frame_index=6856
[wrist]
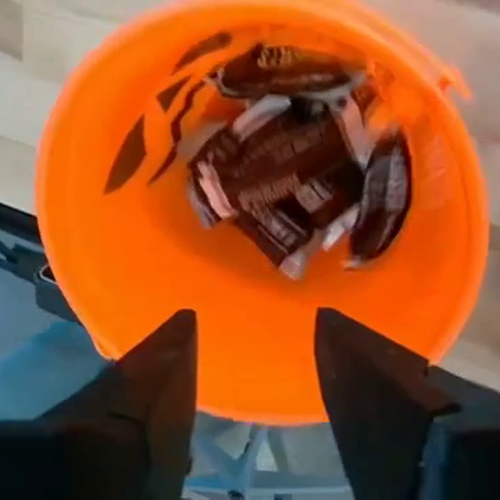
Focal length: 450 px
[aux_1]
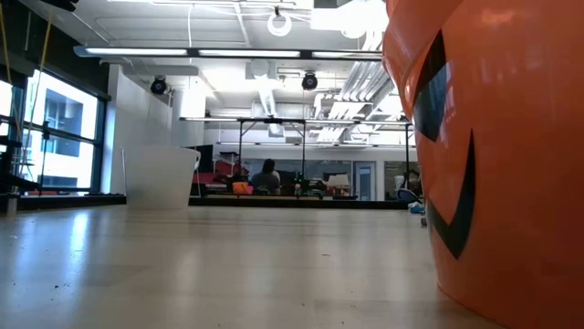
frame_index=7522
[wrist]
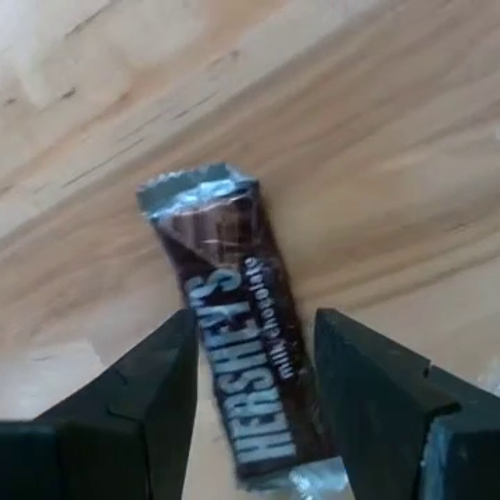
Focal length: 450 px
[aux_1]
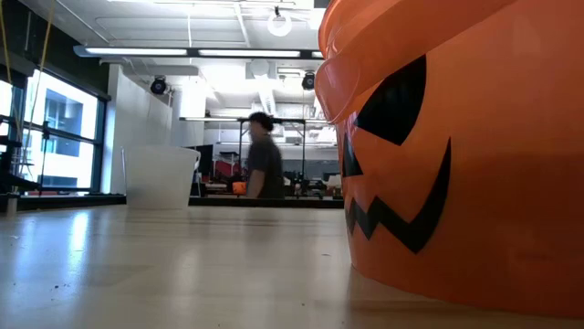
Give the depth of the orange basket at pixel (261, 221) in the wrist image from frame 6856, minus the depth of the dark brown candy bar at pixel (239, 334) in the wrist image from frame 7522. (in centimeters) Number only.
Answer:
10.7
